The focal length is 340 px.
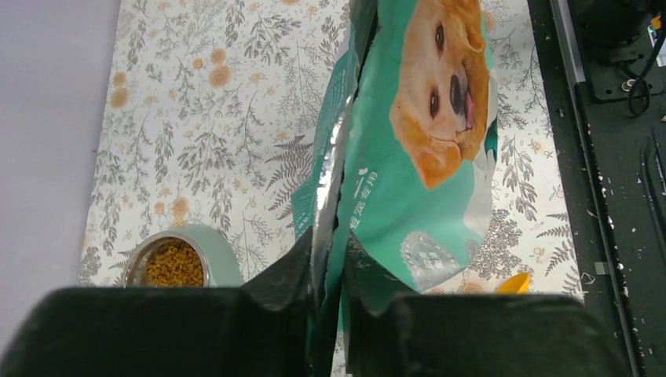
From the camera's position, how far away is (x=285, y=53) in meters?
0.536

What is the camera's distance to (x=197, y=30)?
23.39 inches

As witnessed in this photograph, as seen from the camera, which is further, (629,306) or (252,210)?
(252,210)

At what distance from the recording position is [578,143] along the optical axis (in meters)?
0.410

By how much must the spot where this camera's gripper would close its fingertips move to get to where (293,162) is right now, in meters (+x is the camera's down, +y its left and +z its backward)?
(-0.061, 0.057, -0.339)

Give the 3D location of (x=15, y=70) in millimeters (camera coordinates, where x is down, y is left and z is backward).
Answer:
(-174, 457, -479)

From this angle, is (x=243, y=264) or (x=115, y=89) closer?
(x=243, y=264)

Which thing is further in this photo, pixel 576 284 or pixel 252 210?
pixel 252 210

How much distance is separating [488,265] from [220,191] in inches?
14.99

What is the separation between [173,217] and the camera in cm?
51.6

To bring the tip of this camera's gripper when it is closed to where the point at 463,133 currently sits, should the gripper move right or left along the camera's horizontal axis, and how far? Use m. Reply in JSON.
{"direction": "right", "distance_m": 0.081}

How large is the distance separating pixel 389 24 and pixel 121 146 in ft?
1.922

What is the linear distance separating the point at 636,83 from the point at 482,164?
309 millimetres

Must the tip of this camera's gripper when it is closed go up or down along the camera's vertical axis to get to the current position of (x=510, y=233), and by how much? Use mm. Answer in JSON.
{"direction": "down", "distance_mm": 31}

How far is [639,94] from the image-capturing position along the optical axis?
389 millimetres

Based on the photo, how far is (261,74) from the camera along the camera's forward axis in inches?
21.20

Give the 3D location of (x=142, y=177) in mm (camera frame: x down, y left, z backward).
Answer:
(-24, 314, -549)

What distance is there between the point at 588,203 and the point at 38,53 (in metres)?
0.789

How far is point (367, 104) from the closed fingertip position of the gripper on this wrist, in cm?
5.8

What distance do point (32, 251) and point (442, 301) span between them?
634 millimetres

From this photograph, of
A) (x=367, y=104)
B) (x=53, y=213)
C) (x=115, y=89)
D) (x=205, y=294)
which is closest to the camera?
(x=205, y=294)

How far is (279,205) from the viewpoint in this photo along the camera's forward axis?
1.568ft

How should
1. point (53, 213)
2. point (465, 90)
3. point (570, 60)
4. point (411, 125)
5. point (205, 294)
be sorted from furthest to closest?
point (53, 213) > point (570, 60) > point (465, 90) > point (411, 125) > point (205, 294)

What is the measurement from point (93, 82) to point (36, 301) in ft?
1.221

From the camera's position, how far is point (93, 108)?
0.590 m

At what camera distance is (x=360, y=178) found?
14.7 centimetres

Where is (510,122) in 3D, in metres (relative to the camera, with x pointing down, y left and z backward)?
(-0.088, -0.225, -0.427)
